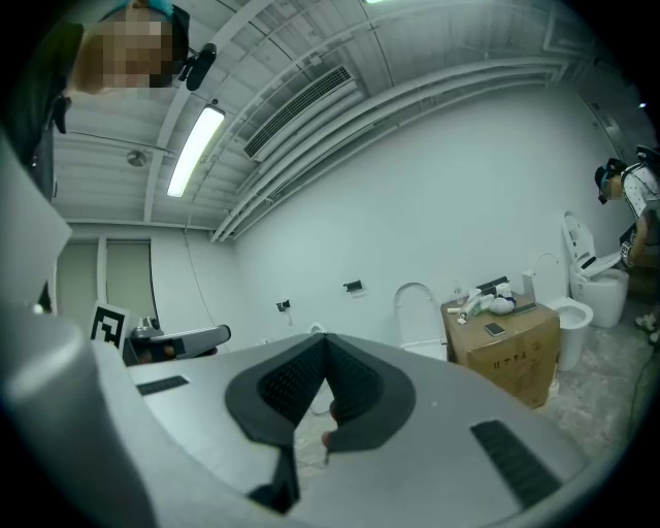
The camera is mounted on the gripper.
Tell me whether the spot at (441, 184) is closer to the camera than the spot at (297, 204). (Y/N)
=> Y
The spot at (204, 217) or the spot at (434, 183), which one's closer?
=> the spot at (434, 183)
Check the photo: how much farther is the spot at (381, 338) than the spot at (443, 175)?
=> 0.36 meters
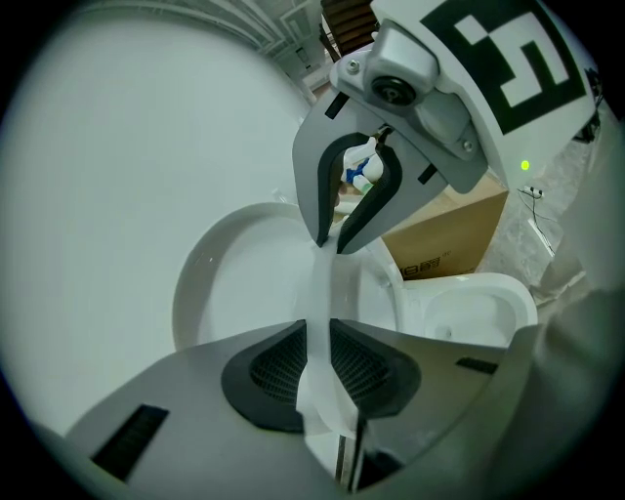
Tell me whether the spot at (270, 214) is closer to the camera than the spot at (297, 217). (Y/N)
=> Y
The spot at (225, 251) or the spot at (348, 119), which one's closer?
=> the spot at (348, 119)
Check the photo: how much farther is the spot at (231, 179) than the spot at (275, 241)?
=> 0.22 meters
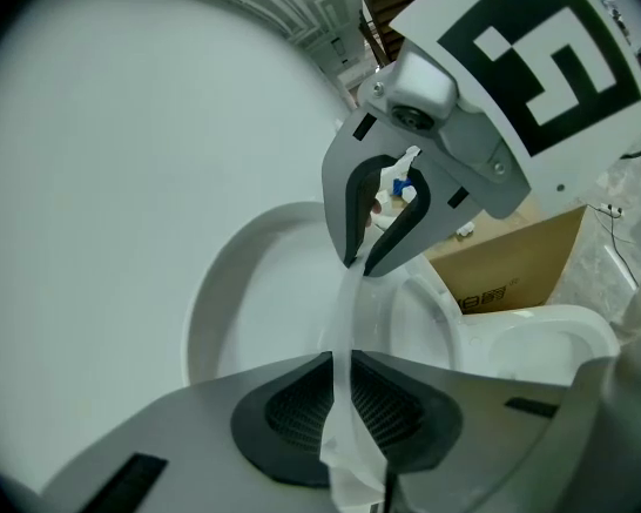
Tell me whether the spot at (476, 297) is closer to the camera than the spot at (349, 329). (Y/N)
=> N
The spot at (480, 301) or the spot at (352, 193), which one's closer?
=> the spot at (352, 193)
